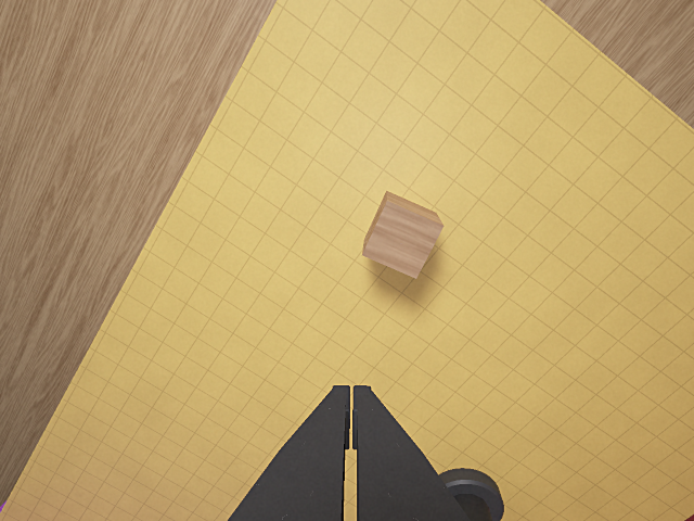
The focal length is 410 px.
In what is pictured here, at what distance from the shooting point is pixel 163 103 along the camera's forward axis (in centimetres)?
122.4

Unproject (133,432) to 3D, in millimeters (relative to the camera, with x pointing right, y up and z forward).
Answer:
(-265, -214, 516)

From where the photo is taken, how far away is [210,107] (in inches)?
47.94

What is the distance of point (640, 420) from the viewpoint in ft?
1.489

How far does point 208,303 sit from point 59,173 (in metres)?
1.204

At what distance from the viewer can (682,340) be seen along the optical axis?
42.0 centimetres

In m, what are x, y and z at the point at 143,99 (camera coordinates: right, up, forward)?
(-0.601, 0.476, 1.225)

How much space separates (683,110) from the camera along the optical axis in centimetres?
112.3

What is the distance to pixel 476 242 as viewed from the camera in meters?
0.404

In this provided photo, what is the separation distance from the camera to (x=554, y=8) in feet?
3.512

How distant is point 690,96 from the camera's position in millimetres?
1111

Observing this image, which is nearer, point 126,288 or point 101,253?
point 126,288

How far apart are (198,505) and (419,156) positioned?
52.0 cm

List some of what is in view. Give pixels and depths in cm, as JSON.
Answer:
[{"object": "block", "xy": [401, 234], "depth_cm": 35.4}]

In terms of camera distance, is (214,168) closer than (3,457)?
Yes

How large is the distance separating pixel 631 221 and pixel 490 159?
146mm

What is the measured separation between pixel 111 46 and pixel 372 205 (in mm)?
1190

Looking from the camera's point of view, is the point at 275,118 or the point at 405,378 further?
the point at 405,378
